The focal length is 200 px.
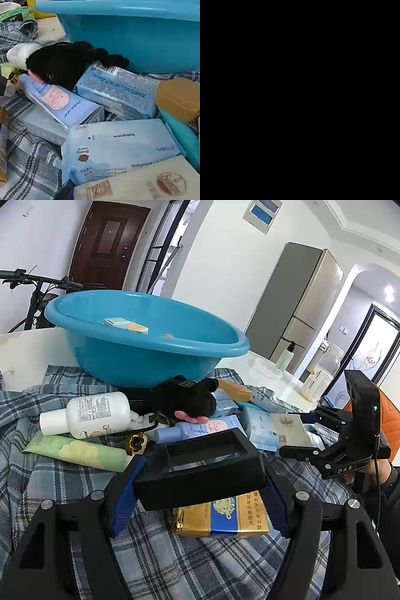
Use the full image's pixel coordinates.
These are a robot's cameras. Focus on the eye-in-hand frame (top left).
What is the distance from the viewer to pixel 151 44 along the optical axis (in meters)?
0.20

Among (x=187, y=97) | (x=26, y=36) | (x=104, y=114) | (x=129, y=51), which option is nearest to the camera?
(x=187, y=97)

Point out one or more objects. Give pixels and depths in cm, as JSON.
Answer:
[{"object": "wipes pack", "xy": [118, 149], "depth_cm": 12.6}]

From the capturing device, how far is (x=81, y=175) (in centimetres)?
11.6

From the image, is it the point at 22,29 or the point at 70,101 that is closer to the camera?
the point at 70,101

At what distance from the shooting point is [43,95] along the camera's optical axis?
0.619 ft

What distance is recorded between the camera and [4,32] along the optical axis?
14.60 inches

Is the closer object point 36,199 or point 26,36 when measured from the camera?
point 36,199

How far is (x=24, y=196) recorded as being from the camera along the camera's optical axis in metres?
0.14

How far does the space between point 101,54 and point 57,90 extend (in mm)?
53

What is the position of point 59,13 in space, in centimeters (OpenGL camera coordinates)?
(-4.2, 8.5, -18.3)

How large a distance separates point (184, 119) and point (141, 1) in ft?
0.34

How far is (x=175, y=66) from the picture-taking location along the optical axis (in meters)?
0.22

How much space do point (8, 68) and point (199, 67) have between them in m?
0.27

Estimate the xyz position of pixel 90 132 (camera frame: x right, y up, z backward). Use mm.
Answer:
(-7, -23, -141)

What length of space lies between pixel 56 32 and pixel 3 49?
13.6cm

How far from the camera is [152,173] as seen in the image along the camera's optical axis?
0.11m

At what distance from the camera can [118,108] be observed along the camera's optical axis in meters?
0.18
